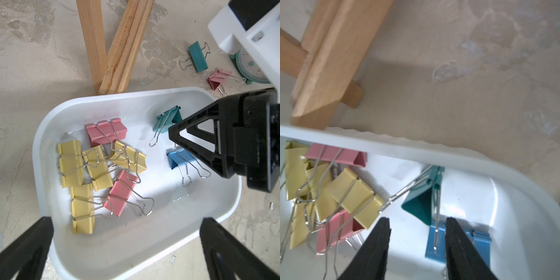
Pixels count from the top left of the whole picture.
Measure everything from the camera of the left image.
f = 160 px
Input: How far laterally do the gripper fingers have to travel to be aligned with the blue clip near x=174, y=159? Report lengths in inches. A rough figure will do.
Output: Close to 3 inches to the right.
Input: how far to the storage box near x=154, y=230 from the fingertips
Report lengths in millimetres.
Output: The fingertips are 125 millimetres from the storage box near x=154, y=230.
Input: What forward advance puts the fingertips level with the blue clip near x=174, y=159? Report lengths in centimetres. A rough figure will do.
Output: 14 centimetres from the fingertips.
